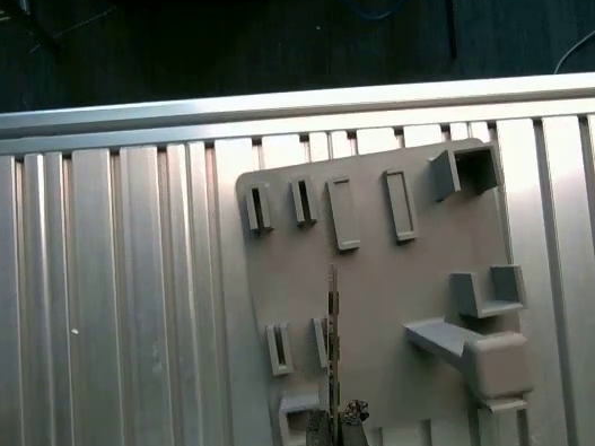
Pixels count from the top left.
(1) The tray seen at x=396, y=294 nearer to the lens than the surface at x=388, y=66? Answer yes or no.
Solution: yes
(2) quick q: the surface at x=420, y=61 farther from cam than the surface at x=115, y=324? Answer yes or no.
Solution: yes
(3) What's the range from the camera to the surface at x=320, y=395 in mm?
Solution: 343 mm
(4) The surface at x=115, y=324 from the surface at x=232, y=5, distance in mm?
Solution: 1106 mm
